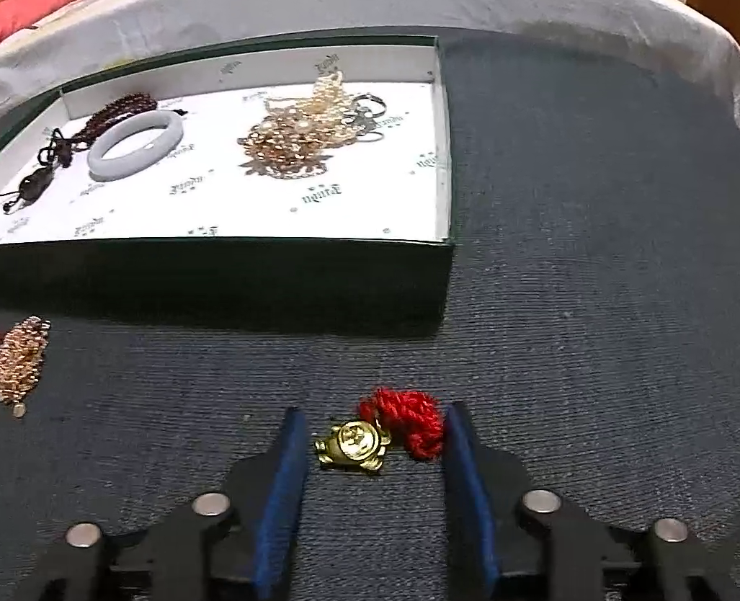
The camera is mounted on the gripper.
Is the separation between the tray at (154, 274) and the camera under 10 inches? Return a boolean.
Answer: true
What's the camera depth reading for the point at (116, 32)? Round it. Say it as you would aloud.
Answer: eighteen inches
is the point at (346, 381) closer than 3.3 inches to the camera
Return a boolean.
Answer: false
